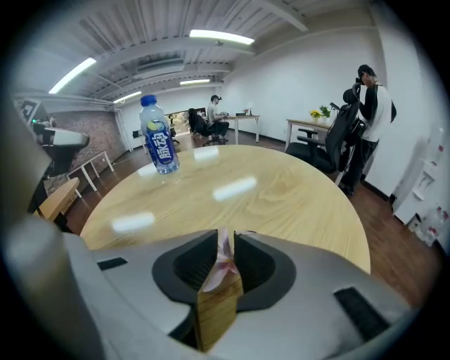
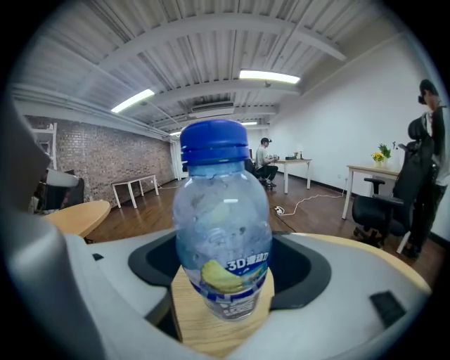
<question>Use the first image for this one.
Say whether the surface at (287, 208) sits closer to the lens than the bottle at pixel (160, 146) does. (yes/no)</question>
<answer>Yes.</answer>
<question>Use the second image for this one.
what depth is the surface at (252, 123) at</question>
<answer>Approximately 471.9cm.</answer>
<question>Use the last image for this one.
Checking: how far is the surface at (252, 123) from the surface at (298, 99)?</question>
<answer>Approximately 242.8cm.</answer>
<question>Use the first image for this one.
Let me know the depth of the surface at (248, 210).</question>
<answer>Approximately 17.2cm.</answer>
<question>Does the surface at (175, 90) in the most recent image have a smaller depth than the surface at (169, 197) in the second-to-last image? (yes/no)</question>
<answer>No.</answer>
